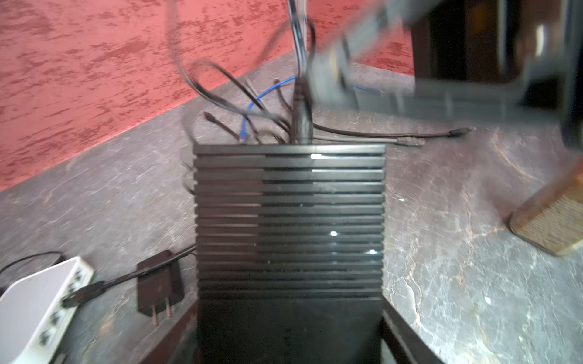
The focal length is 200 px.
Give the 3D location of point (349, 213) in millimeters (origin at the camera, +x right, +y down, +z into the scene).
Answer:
(20, 10, 69)

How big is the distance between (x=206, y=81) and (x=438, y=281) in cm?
63.0

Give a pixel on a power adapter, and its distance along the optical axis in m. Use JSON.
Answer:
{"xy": [159, 287], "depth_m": 0.207}

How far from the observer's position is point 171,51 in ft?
1.548

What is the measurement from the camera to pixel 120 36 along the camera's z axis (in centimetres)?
39.8

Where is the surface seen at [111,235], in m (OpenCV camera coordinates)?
(-0.243, 0.070, 0.280)

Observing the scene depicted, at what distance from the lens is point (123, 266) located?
25.0 centimetres

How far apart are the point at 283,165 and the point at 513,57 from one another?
0.271 feet

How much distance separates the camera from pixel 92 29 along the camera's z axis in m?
0.367

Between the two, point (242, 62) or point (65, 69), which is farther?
point (242, 62)

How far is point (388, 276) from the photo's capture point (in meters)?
0.224

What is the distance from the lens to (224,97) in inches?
20.40

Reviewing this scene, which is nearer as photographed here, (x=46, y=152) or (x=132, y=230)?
(x=132, y=230)

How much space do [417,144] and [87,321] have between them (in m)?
0.497

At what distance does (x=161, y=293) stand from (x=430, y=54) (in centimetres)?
27.2

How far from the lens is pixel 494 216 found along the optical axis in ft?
0.859

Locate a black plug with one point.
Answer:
[302, 123]

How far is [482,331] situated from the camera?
0.618 feet

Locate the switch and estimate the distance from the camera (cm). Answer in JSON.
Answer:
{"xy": [288, 220], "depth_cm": 7.0}

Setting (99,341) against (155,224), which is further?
(155,224)
